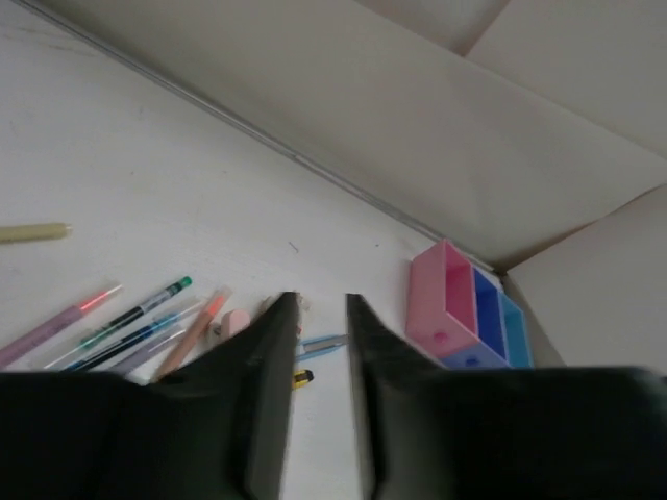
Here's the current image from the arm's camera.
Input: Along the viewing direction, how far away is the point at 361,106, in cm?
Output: Around 60.7 cm.
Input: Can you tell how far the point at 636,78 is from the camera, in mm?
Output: Around 594 mm.
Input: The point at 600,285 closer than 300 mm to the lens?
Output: No.
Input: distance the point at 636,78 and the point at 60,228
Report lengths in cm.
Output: Around 75.6 cm.
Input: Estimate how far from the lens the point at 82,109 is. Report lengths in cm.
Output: Around 40.8 cm.
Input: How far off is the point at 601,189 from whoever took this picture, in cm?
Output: Around 79.1 cm.
